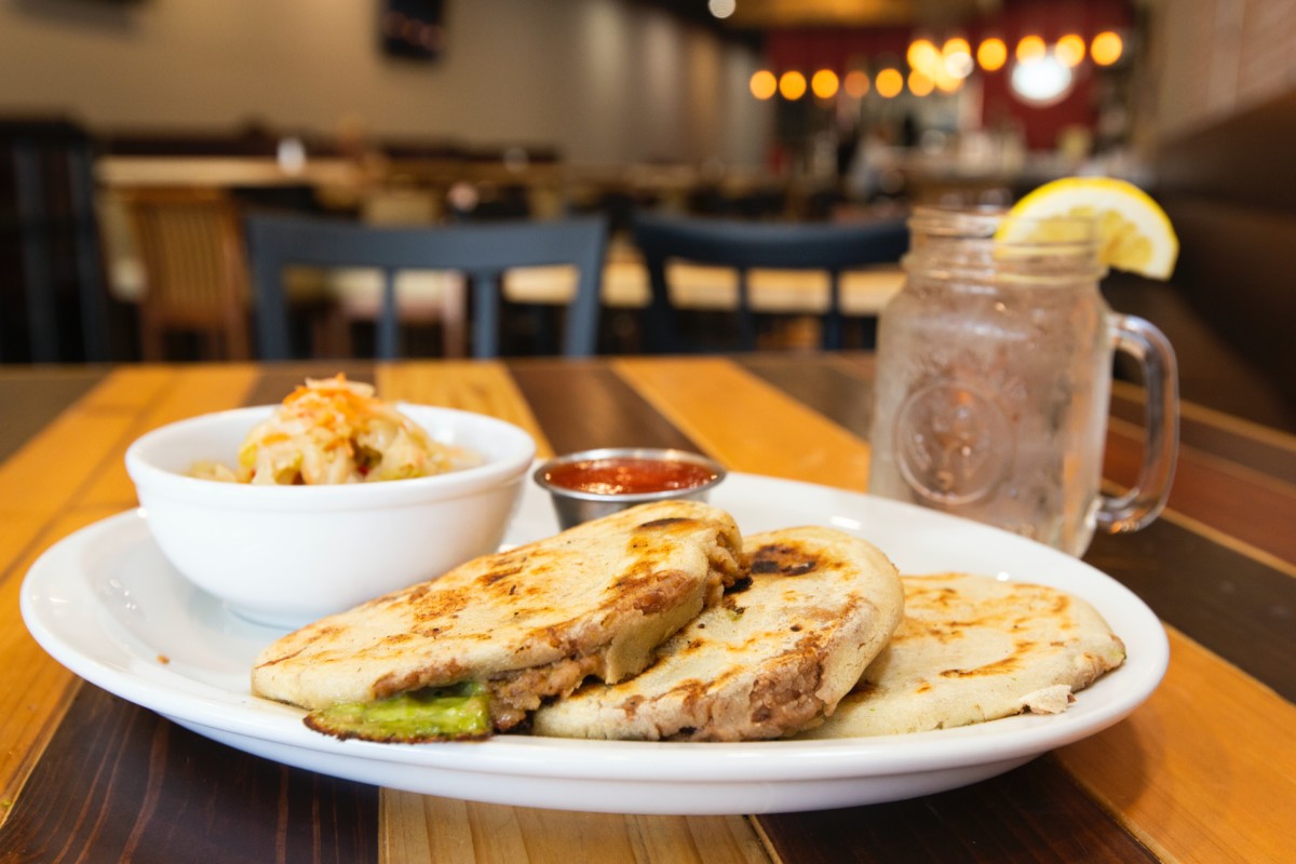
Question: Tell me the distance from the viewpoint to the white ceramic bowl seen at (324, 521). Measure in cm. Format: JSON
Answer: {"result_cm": 51.4}

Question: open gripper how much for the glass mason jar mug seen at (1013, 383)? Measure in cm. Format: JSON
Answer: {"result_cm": 10.6}

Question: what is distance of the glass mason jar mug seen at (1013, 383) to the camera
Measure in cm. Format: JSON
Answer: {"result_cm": 60.5}

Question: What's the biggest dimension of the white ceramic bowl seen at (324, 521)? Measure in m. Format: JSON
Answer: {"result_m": 0.111}

